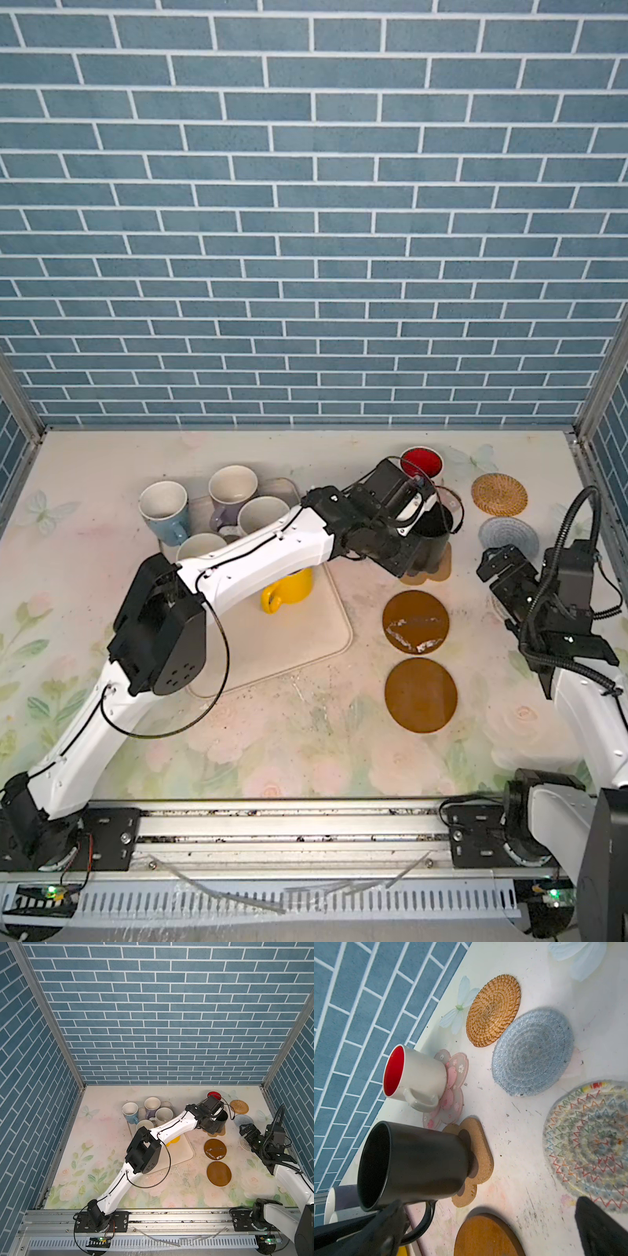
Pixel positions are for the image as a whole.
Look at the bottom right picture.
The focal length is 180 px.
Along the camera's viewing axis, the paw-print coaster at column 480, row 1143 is twenty-four centimetres out.
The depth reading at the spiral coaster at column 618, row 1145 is thirteen centimetres.
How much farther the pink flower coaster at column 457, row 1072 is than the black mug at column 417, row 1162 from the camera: fourteen centimetres.
